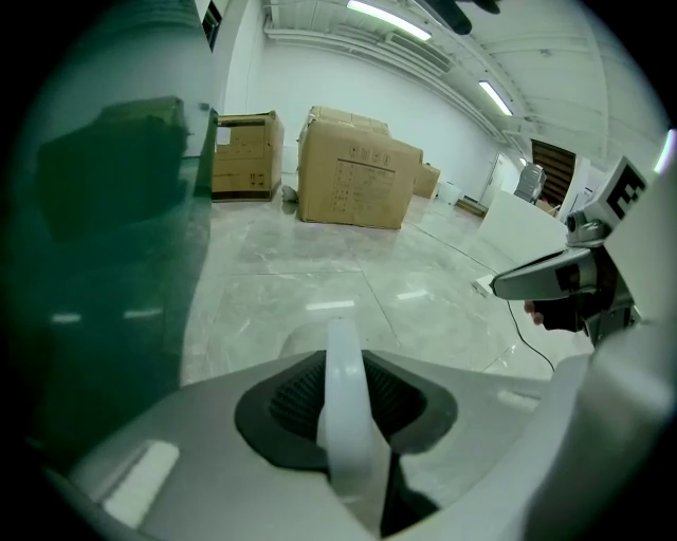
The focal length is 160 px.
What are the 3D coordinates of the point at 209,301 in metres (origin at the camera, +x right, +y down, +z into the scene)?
(-0.304, 0.064, 0.311)

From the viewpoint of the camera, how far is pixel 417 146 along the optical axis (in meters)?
2.70

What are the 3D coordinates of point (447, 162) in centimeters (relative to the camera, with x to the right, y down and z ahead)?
(262.2, -275.3, 303.1)

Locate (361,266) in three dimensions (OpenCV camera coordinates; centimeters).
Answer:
(6.7, -2.4, 52.5)

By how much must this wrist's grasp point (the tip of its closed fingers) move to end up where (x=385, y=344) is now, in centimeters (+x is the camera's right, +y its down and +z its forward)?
(8.7, 9.7, 20.7)

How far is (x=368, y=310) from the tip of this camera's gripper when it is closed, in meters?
0.29

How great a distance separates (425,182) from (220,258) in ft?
11.16

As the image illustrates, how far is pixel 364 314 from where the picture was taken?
0.37 meters

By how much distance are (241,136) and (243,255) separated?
0.74m

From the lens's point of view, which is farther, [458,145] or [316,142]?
[458,145]

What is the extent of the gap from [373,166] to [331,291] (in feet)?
1.88

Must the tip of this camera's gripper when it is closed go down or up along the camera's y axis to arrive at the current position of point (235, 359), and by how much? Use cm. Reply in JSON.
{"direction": "down", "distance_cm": 9.8}

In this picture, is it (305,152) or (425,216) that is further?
(425,216)

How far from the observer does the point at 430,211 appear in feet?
5.29

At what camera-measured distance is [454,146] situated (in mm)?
2774

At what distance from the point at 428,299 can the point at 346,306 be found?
26.8 centimetres

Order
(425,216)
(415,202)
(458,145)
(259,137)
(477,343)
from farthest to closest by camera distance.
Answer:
(458,145), (415,202), (425,216), (259,137), (477,343)

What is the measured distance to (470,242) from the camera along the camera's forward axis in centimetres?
106.4

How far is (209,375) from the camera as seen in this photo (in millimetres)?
199

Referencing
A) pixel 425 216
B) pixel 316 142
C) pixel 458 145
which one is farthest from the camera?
pixel 458 145

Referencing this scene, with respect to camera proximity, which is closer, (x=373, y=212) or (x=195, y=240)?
(x=195, y=240)

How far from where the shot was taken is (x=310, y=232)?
0.66m

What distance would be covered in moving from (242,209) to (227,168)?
0.29 metres

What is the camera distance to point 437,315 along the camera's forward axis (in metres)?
0.41

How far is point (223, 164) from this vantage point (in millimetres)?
697

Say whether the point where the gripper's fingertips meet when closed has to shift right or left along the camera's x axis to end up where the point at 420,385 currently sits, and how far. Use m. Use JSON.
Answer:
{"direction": "right", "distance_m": 0.024}

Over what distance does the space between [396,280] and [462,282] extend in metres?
0.33
